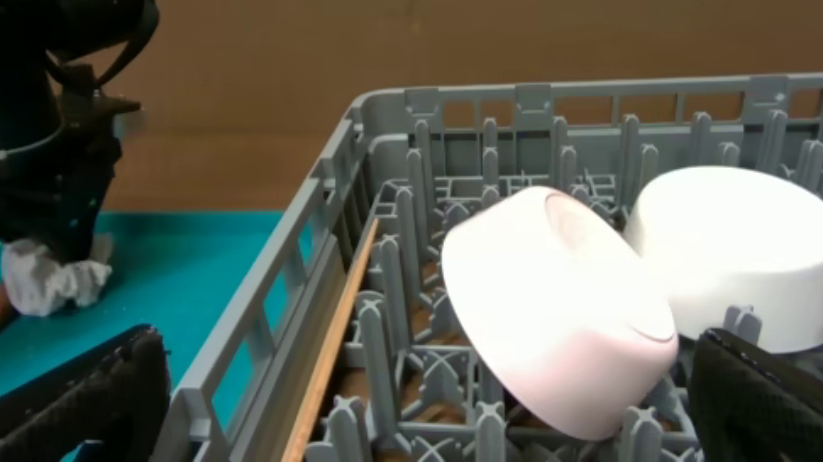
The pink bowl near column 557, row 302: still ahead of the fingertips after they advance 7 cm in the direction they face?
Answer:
yes
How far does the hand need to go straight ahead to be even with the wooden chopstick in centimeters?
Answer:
approx. 18.0 cm
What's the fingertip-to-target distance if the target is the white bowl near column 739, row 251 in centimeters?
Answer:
approx. 21.2 cm
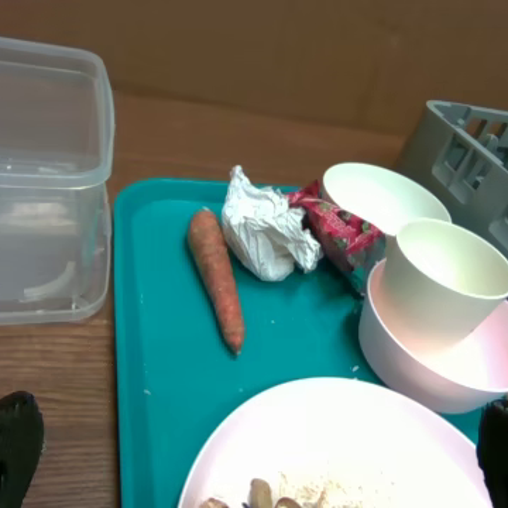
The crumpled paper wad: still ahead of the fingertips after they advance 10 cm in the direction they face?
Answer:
yes
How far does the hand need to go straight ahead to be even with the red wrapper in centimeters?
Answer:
approx. 25.4 cm
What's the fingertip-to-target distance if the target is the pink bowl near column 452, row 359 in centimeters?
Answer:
approx. 26.1 cm
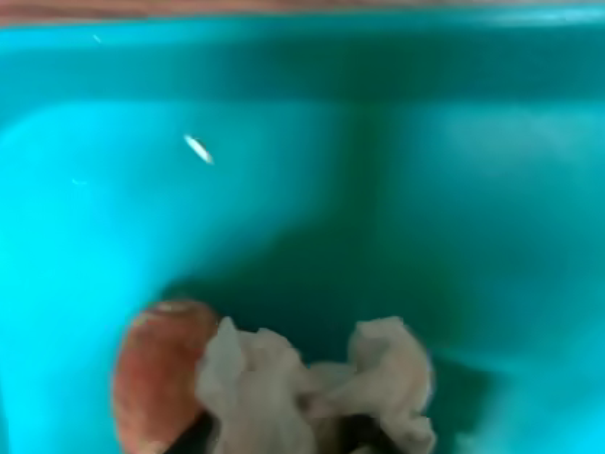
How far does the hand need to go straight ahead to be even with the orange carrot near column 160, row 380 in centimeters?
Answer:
approx. 0.8 cm
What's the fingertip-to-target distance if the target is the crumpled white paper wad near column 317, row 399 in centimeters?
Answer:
approx. 1.4 cm
